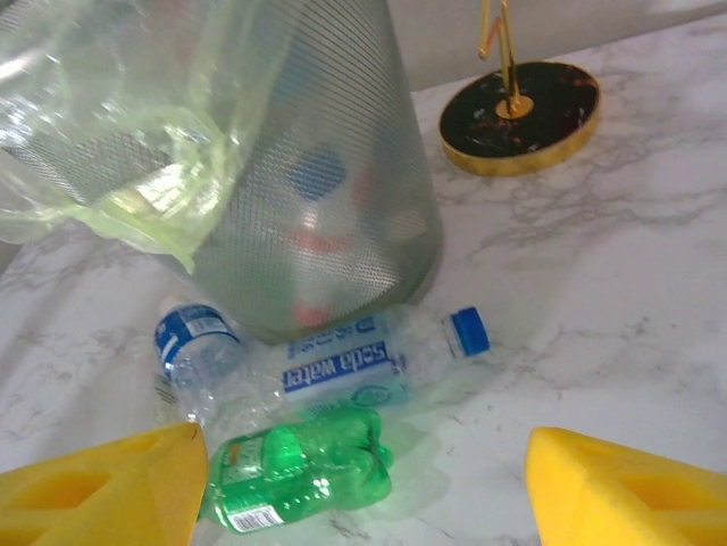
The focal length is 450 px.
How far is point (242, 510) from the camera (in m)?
0.269
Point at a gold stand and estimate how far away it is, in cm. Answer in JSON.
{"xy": [526, 116], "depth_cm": 42.8}
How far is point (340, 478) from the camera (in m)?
0.265
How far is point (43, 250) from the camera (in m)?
0.685
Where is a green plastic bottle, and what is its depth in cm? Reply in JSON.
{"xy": [289, 472], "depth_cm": 27.0}
